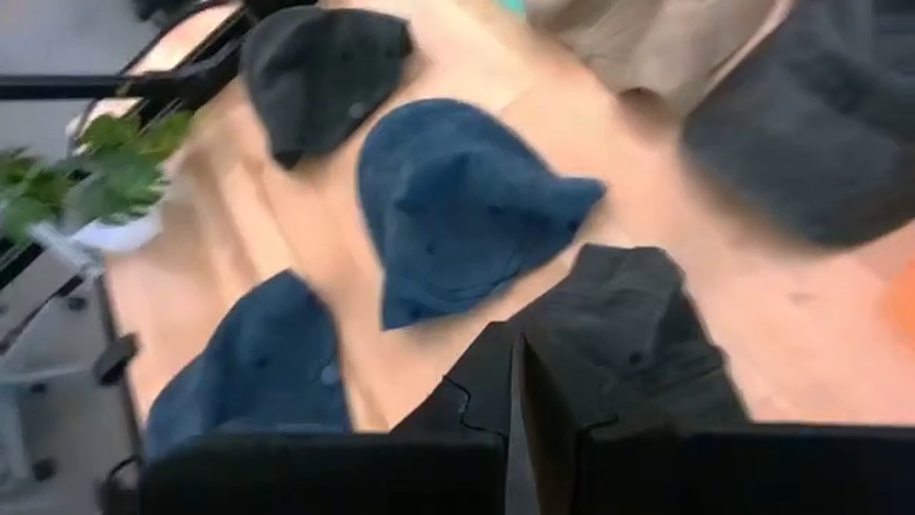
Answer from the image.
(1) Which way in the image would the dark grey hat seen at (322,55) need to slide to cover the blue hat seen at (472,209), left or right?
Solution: Right
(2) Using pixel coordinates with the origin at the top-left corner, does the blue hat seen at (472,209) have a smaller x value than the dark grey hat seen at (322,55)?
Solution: No
